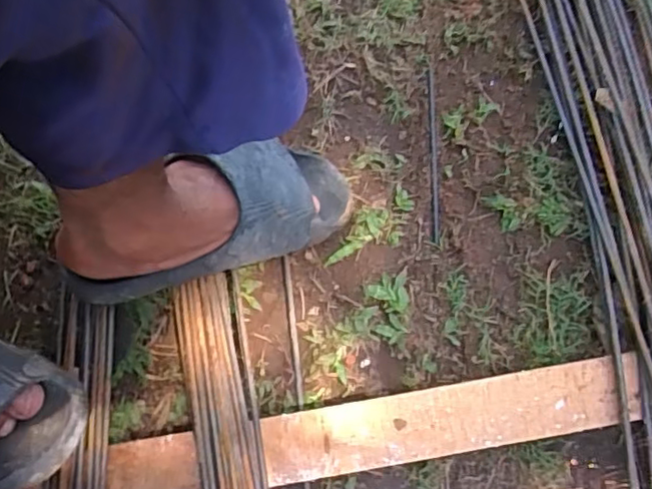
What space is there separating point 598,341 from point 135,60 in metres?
0.473

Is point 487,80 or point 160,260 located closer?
point 160,260

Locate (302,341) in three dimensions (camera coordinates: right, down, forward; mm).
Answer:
(-22, 90, 559)

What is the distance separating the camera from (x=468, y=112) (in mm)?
598

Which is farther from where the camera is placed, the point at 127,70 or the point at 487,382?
the point at 487,382

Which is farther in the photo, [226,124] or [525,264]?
[525,264]

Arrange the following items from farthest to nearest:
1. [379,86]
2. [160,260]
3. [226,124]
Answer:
[379,86]
[160,260]
[226,124]

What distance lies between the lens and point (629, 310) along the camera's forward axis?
520 mm

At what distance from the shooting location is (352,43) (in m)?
0.620

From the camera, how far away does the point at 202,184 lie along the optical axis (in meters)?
0.489

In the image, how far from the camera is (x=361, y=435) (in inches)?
19.75

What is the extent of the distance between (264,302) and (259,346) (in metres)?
0.042

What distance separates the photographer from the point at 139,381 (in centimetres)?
56.1

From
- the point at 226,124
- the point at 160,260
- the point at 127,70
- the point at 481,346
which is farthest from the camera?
the point at 481,346

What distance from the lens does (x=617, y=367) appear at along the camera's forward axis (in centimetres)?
51.0

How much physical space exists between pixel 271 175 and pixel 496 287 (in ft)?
0.769

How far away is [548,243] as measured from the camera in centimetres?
57.0

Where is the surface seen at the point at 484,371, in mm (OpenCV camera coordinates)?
(143, 114, 542)

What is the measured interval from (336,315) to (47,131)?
1.142ft

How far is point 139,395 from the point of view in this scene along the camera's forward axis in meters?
0.556

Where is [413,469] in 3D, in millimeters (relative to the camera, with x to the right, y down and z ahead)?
(76, 195, 521)

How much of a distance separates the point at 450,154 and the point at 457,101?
0.188ft

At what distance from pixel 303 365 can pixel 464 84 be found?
0.323 metres
